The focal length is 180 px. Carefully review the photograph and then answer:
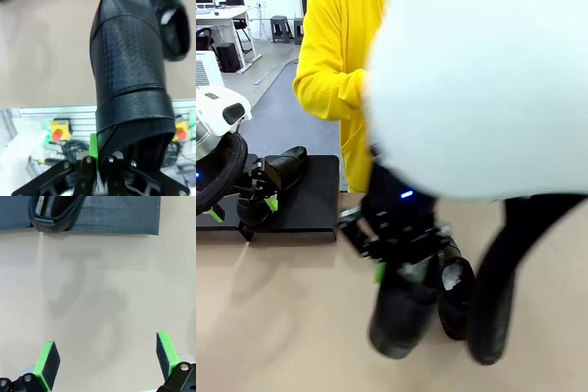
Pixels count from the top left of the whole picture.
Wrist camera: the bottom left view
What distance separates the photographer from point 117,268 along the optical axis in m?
0.368

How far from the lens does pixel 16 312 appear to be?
362 millimetres

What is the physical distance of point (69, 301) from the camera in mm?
369

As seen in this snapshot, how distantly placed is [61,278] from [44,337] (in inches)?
5.27

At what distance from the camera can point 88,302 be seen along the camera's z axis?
37.2 cm

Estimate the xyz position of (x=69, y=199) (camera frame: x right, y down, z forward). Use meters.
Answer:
(-0.043, -0.140, 0.241)

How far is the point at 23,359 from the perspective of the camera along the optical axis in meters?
0.376

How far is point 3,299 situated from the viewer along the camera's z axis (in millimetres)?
356

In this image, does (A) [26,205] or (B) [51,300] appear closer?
(A) [26,205]

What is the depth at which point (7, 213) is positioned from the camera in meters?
0.270

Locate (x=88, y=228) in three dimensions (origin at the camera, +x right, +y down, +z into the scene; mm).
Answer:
(-16, -111, 293)

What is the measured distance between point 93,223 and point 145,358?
31.7cm

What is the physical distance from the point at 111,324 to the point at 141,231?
0.657ft

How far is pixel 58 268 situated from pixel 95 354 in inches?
8.00

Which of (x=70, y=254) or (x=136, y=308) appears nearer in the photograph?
(x=70, y=254)

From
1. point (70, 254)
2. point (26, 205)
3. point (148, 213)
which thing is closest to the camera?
point (26, 205)

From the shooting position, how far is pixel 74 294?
1.206ft
